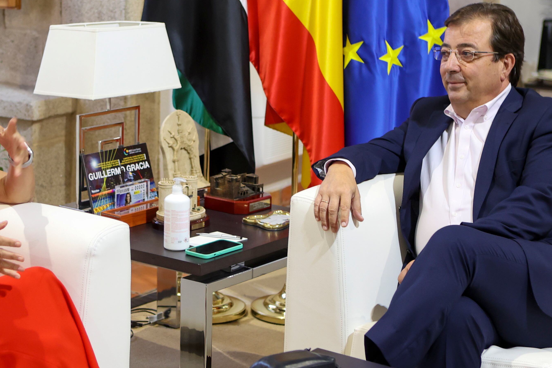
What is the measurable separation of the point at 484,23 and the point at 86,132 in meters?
1.14

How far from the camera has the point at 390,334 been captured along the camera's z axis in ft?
7.05

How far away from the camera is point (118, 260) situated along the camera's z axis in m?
2.19

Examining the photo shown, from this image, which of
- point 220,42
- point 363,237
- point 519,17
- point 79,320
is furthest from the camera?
point 519,17

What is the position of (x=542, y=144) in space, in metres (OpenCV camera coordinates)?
(0.66, -0.10, 2.46)

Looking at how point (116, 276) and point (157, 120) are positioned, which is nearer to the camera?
point (116, 276)

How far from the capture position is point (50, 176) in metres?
4.07

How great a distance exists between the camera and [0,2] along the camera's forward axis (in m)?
3.92

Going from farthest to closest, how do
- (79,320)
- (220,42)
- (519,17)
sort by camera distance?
(519,17) → (220,42) → (79,320)

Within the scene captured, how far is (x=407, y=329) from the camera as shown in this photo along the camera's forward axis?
7.10ft

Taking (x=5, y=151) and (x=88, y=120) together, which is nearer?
(x=88, y=120)

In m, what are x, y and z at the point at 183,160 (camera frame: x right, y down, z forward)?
(-0.27, -0.07, 2.86)

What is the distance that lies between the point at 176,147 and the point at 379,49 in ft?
3.45

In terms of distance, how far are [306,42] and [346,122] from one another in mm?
335

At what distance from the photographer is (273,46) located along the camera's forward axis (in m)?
3.58

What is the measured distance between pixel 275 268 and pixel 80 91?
0.74 m

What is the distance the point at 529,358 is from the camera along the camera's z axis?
2194mm

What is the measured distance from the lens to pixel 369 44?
3.55m

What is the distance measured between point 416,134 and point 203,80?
1083mm

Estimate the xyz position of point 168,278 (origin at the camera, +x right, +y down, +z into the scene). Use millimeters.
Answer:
(-379, 332, 3406)

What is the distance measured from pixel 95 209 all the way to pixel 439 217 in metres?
0.94

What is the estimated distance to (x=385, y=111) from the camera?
11.8ft

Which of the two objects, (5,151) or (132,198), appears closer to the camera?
(132,198)
